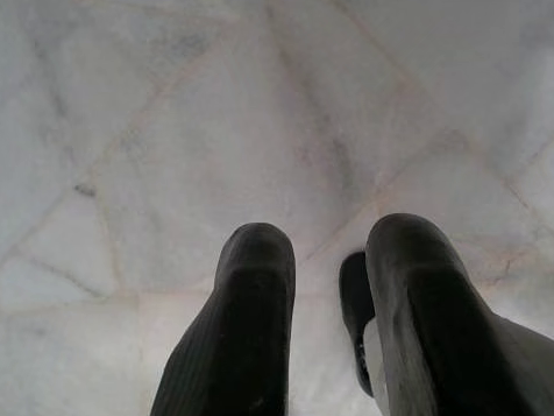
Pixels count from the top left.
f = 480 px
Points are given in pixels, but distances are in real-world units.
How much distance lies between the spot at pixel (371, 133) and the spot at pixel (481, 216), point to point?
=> 189 millimeters
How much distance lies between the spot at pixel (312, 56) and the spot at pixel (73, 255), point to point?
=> 449 millimeters
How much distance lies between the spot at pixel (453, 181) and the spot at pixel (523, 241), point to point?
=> 127 millimeters
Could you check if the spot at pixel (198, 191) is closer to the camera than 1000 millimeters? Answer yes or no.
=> yes
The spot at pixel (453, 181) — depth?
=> 641 millimeters
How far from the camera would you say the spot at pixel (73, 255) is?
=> 706 millimeters
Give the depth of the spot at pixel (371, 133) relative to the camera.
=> 653 millimeters
